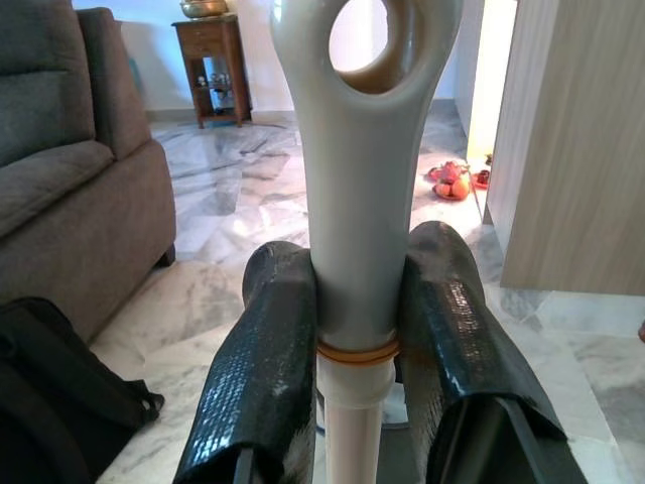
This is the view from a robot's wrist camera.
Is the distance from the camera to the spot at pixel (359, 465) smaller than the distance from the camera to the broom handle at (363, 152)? No.
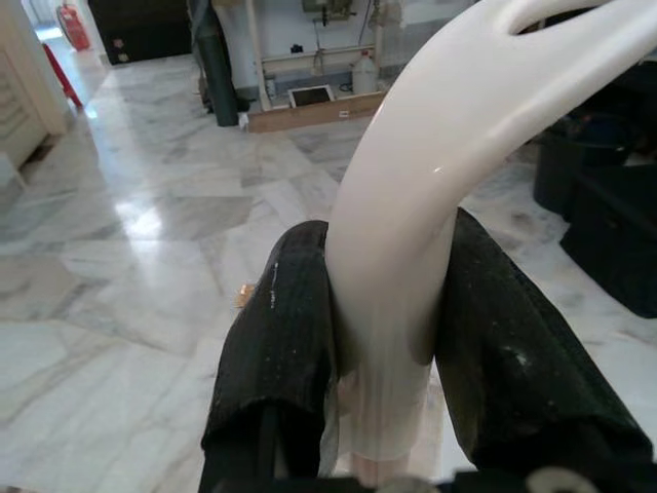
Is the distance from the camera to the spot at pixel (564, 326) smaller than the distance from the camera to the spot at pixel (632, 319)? Yes.
